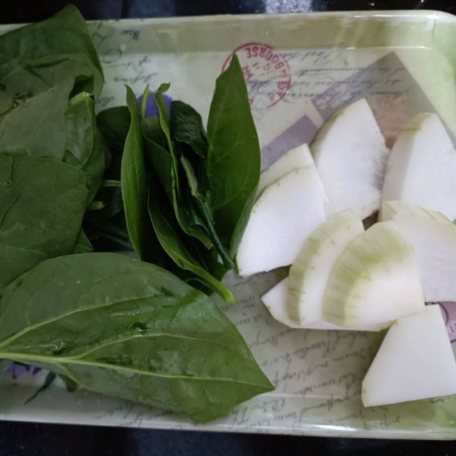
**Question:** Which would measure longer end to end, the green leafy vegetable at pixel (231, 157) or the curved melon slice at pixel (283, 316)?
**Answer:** The green leafy vegetable.

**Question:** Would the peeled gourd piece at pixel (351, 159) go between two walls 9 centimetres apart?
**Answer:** Yes.

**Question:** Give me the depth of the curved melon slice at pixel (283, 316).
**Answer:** Around 36.9 centimetres.

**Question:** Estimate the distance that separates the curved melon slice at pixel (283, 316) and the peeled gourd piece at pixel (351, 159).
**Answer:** Around 8.9 centimetres.

